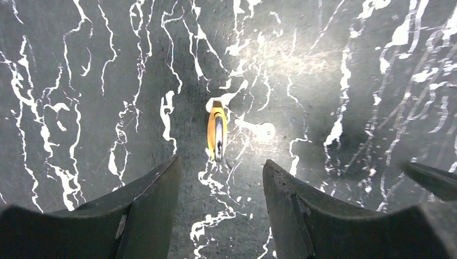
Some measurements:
How far would my fingertips travel in a straight line to get to the key? Report lengths in metres.

My estimate: 0.107 meters.

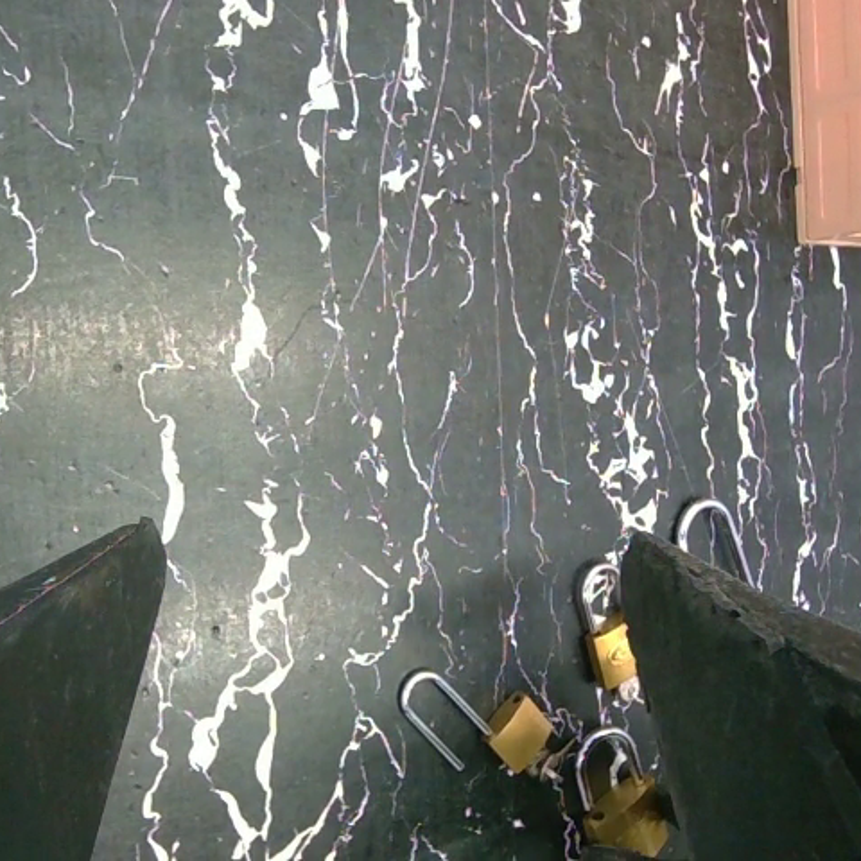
How far would my fingertips travel in a straight line to get to the small yellow lock @ x=519, y=727? Report lengths in metres.

My estimate: 0.262 meters.

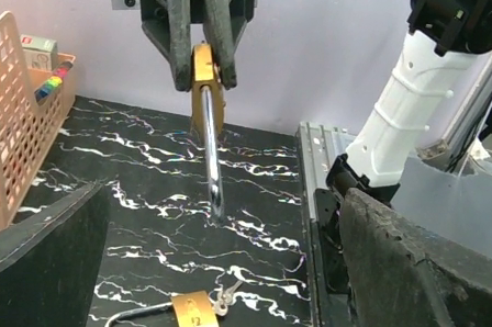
How far would my fingertips travel in a straight line to get to the brass padlock @ x=199, y=325? Report lengths in metres.

My estimate: 0.438 meters.

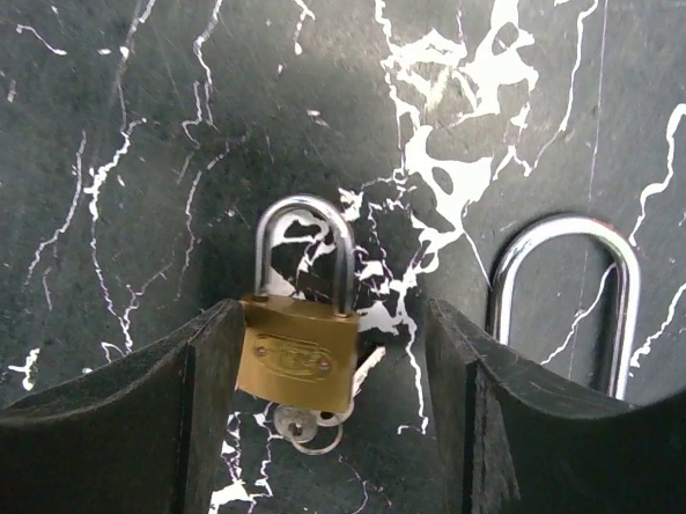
How far would my fingertips travel in a straight line to get to the brass padlock @ x=301, y=332? Report lengths in metres.

My estimate: 0.012 meters.

